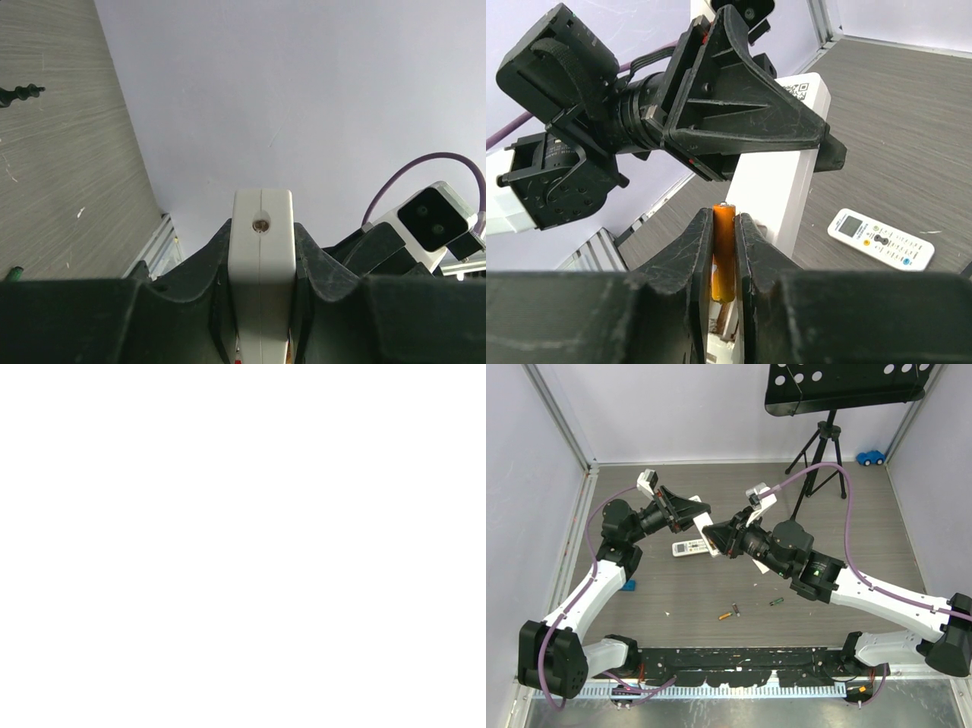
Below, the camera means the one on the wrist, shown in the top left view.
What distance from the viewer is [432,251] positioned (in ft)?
0.81

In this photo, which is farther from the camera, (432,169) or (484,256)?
(484,256)

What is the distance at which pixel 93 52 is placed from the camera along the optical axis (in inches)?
26.67

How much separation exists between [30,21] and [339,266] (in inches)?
24.10

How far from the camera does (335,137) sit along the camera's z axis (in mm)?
801

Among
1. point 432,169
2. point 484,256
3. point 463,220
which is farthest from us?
point 484,256

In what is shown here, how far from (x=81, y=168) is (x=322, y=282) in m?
0.58

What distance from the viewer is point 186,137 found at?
0.82 meters

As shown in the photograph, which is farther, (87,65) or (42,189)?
(87,65)

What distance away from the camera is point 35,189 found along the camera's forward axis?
470mm

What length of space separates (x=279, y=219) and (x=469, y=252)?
21.3 cm

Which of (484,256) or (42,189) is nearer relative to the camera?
(42,189)

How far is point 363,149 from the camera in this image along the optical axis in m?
0.81

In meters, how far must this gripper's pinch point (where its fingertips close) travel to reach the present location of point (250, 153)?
0.69

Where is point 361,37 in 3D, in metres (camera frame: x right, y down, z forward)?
(0.270, -0.330, 0.721)

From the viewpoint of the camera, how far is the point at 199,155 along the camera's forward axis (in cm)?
83.8

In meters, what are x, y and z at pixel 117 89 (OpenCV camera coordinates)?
(-0.280, -0.209, 0.756)

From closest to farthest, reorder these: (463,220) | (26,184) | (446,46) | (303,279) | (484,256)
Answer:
(303,279) < (463,220) < (26,184) < (446,46) < (484,256)

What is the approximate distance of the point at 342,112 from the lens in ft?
2.56

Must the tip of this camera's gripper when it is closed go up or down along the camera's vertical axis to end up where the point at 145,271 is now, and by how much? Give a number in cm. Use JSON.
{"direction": "down", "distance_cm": 17.3}

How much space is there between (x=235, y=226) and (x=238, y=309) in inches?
0.98

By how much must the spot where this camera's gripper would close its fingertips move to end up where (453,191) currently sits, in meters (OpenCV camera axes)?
(0.161, -0.010, 0.102)

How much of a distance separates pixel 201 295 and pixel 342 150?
2.612ft

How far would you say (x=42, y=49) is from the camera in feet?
1.75

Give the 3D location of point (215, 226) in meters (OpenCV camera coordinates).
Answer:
(-0.073, 0.121, 0.904)

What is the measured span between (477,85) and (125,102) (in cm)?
83.8

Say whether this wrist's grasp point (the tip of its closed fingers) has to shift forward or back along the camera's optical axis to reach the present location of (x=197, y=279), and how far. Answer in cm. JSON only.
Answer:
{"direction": "back", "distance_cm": 7.1}
